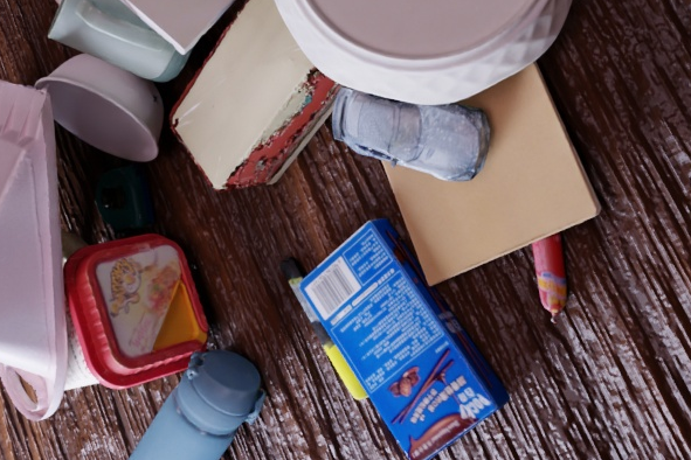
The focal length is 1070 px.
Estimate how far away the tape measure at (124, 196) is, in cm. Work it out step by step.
Opposite edges: (126, 164), (125, 235)
Physical size across the view ≈ 6.3 cm
Size in pixels = sqrt((126 - 125)^2 + (235 - 164)^2) = 71 px
Depth = focal length * physical size / size in pixels = 1070 * 6.3 / 71 = 94.9 cm
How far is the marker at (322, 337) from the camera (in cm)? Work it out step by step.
Opposite edges: (285, 259), (360, 400)
Physical size across the view ≈ 12.3 cm
Size in pixels = sqrt((360 - 285)^2 + (400 - 259)^2) = 160 px
Depth = focal length * physical size / size in pixels = 1070 * 12.3 / 160 = 82.3 cm
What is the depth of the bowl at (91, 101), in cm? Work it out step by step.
Opposite edges: (35, 83), (159, 140)
Physical size across the view ≈ 11.6 cm
Size in pixels = sqrt((159 - 35)^2 + (140 - 83)^2) = 136 px
Depth = focal length * physical size / size in pixels = 1070 * 11.6 / 136 = 91.3 cm
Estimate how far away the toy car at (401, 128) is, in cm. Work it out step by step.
Opposite edges: (330, 123), (489, 147)
Physical size across the view ≈ 11.2 cm
Size in pixels = sqrt((489 - 330)^2 + (147 - 123)^2) = 161 px
Depth = focal length * physical size / size in pixels = 1070 * 11.2 / 161 = 74.4 cm
